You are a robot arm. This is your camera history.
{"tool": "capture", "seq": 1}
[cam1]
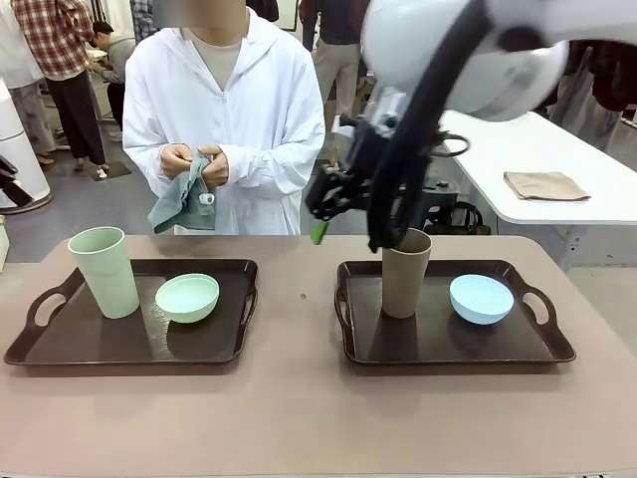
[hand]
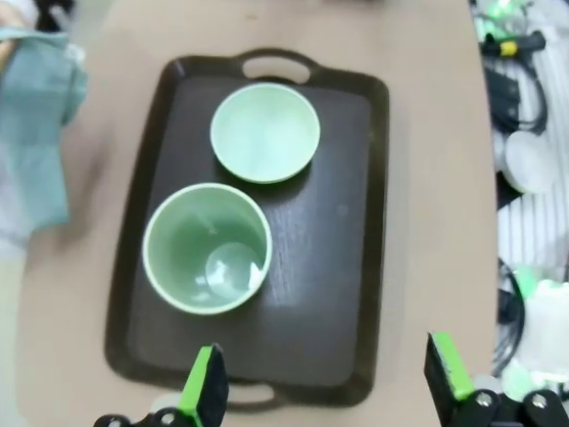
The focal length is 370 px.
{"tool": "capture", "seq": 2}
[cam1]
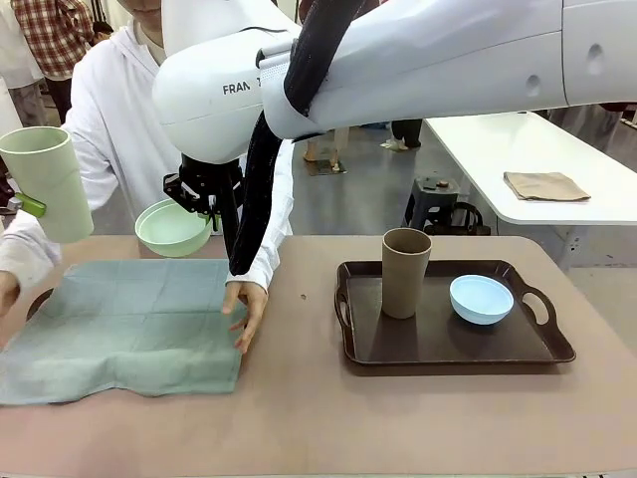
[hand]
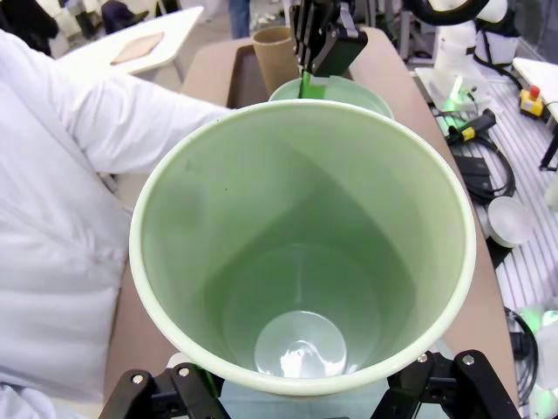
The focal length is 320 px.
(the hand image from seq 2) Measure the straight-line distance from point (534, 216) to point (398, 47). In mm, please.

~2096 millimetres

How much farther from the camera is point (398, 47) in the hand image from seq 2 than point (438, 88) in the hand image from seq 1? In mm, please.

1695 millimetres

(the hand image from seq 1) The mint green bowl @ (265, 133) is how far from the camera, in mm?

~417 millimetres

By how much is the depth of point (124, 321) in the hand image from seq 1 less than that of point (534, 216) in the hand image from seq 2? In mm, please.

213 millimetres

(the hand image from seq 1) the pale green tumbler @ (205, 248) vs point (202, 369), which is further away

the pale green tumbler @ (205, 248)

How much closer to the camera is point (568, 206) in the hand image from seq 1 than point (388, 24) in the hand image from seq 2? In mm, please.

1757 millimetres

